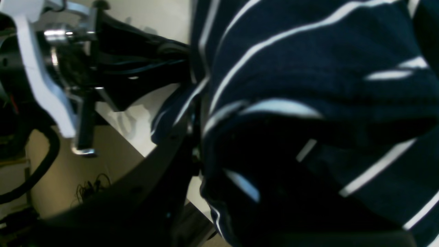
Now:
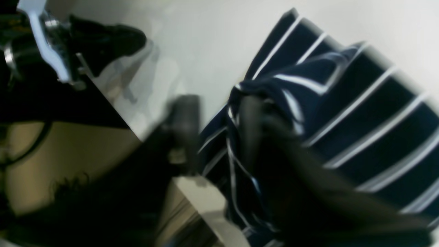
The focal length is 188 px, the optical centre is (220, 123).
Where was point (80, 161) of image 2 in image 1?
[96, 164]
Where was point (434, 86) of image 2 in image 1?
out of view
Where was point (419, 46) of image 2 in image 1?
out of view
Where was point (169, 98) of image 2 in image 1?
hidden
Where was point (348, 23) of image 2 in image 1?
out of view
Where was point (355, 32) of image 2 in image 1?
out of view
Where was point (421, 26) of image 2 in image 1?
out of view
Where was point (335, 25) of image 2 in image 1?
out of view
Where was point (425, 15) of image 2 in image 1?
out of view
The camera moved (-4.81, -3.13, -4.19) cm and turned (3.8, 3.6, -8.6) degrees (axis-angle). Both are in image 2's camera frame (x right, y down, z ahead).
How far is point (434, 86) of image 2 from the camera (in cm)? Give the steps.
In image 1: out of view, so can't triangulate
Depth by eye ≈ 15.9 cm
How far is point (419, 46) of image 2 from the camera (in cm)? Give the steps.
In image 1: out of view, so can't triangulate
Depth by eye ≈ 16.2 cm
